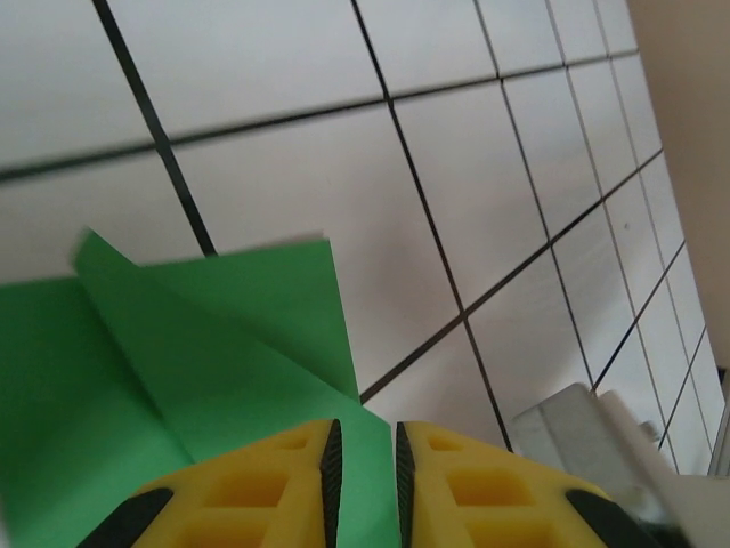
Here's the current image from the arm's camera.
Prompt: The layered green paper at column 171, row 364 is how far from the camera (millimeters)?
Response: around 119 millimetres

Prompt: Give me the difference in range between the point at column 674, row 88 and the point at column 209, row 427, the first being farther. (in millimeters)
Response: around 367 millimetres

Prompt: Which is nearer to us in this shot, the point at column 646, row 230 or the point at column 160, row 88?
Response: the point at column 160, row 88

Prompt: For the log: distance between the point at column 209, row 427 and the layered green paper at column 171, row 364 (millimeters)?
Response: around 21 millimetres

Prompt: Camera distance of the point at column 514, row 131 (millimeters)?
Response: around 258 millimetres

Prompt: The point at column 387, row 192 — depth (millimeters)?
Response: around 182 millimetres

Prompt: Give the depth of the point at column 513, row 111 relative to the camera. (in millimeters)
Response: around 259 millimetres

